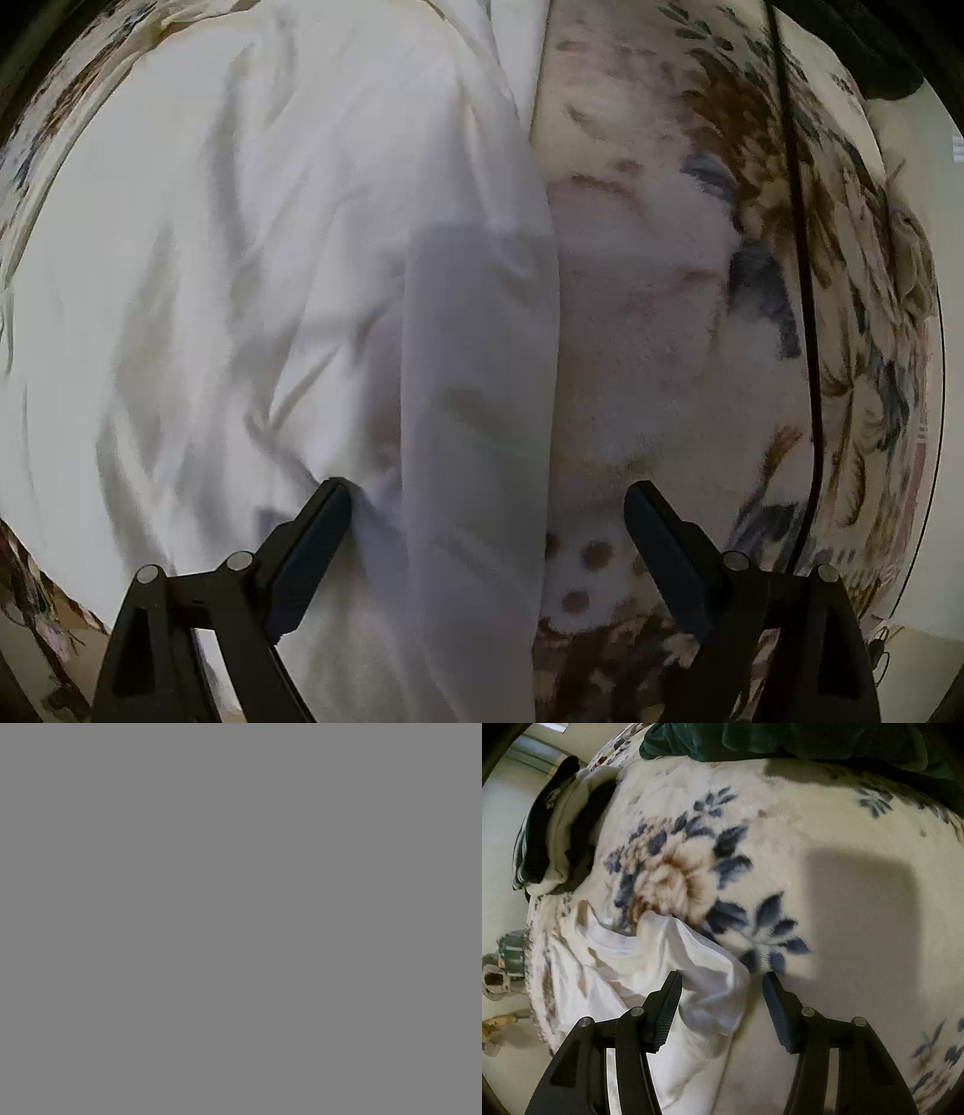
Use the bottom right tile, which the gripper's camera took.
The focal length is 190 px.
Would you say pixel [870, 960] or pixel [809, 774] is farther from the camera?

pixel [809, 774]

How far away does the cream floral blanket at [828, 822] sit from the point where this was shot?

119 mm

Say how far pixel [798, 864] is from the cream floral blanket at [828, 822].

50 mm

